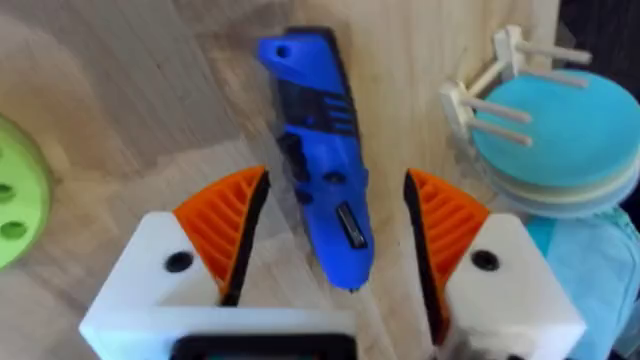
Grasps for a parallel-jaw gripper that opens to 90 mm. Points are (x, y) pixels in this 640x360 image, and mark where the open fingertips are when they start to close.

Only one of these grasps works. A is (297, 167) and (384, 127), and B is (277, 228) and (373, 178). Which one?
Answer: B

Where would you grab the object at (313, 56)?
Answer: [[276, 197], [365, 148]]

